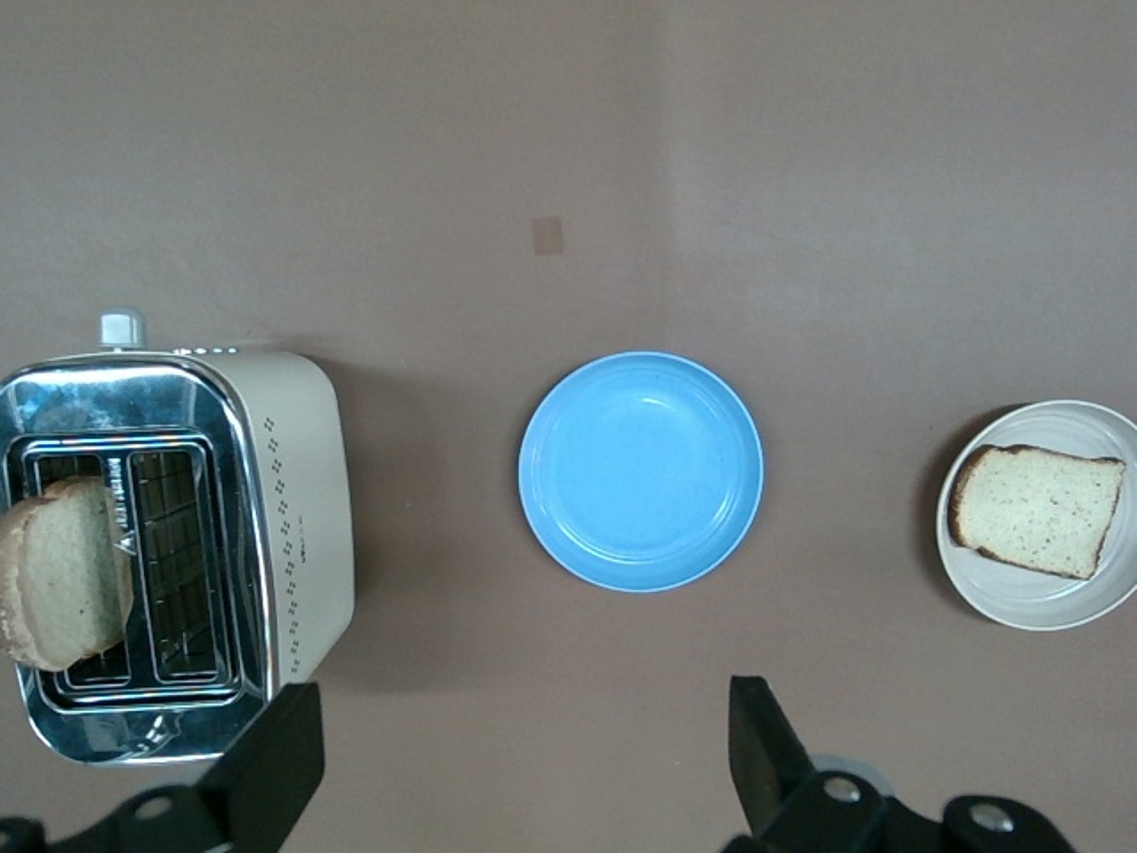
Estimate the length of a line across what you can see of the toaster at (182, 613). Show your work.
True size: about 24.5 cm
Opposite edges: (164, 352), (192, 757)
Size in the image = sqrt((192 - 164)^2 + (757 - 352)^2) = 406 px
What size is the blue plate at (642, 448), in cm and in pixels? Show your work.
True size: about 19.9 cm
Opposite edges: (519, 471), (763, 471)
Size in the image = 763 - 519 = 244 px
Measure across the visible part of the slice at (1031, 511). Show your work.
True size: about 9.9 cm
Opposite edges: (1020, 565), (1045, 451)
Size in the image = sqrt((1045 - 1020)^2 + (565 - 451)^2) = 117 px
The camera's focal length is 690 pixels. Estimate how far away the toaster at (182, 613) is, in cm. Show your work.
Depth = focal length * true size / size in the image = 690 * 24.5 / 406 = 41.6 cm
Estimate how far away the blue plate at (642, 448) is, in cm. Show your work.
Depth = focal length * true size / size in the image = 690 * 19.9 / 244 = 56.3 cm
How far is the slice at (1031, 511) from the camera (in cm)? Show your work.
Depth = focal length * true size / size in the image = 690 * 9.9 / 117 = 58.4 cm
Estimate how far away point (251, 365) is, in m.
0.446
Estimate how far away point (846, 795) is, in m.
0.102
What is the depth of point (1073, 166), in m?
0.556
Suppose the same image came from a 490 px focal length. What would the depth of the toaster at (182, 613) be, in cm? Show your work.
Depth = focal length * true size / size in the image = 490 * 24.5 / 406 = 29.6 cm
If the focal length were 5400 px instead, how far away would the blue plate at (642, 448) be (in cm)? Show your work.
Depth = focal length * true size / size in the image = 5400 * 19.9 / 244 = 440.4 cm
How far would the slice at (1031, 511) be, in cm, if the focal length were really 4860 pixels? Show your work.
Depth = focal length * true size / size in the image = 4860 * 9.9 / 117 = 411.2 cm
